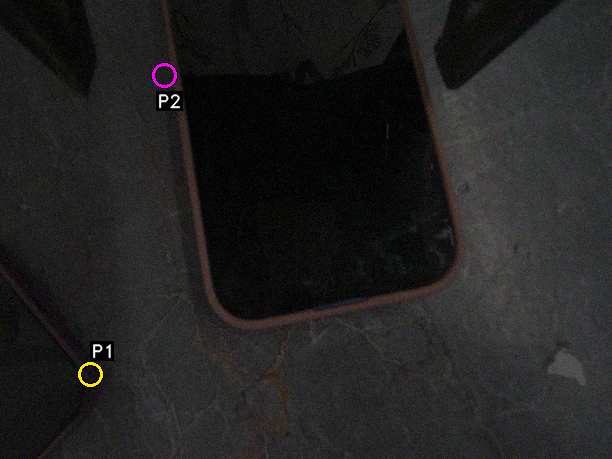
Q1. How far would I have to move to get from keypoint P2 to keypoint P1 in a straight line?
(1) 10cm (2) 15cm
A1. (1)

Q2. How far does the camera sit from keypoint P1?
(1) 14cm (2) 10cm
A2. (2)

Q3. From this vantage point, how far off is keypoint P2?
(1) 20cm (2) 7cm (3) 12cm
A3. (3)

